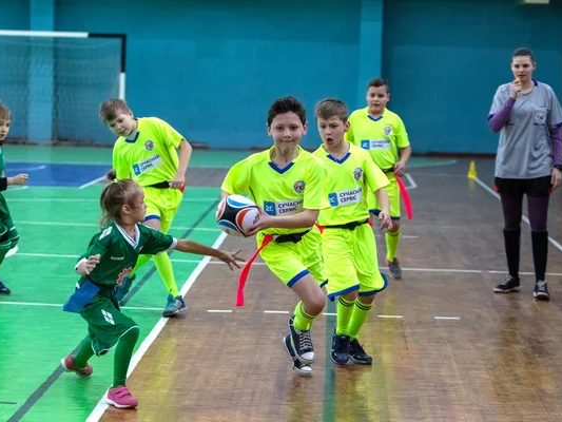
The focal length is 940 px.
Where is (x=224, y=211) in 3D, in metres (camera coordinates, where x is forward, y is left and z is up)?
(5.93, 0.36, 0.00)

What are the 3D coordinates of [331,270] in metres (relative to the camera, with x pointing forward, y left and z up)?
(6.64, -0.36, -0.42)

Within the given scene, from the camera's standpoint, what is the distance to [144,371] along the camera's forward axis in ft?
21.0

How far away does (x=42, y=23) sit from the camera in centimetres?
2580

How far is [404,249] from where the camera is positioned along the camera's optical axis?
462 inches

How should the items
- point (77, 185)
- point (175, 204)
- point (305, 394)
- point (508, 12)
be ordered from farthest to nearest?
point (508, 12) → point (77, 185) → point (175, 204) → point (305, 394)

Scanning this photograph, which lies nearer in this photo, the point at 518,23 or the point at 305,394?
the point at 305,394

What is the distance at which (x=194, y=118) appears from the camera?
26.4 m

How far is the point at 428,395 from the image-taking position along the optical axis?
20.0 feet

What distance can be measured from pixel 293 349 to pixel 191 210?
8543 mm

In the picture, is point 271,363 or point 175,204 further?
point 175,204

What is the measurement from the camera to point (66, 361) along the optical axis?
20.5ft

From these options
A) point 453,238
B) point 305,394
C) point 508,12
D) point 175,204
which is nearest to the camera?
point 305,394

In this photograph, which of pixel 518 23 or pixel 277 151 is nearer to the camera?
pixel 277 151

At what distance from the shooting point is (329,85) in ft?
85.4

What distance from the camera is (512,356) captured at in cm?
704

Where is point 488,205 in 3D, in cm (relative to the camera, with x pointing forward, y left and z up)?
(1618, -357, 10)

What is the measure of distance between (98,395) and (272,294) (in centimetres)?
331

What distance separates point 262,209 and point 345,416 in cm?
150

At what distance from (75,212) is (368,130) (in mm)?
5949

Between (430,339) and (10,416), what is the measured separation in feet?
11.3

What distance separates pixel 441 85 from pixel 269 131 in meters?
20.3

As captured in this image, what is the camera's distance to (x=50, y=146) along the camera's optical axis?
25.9m
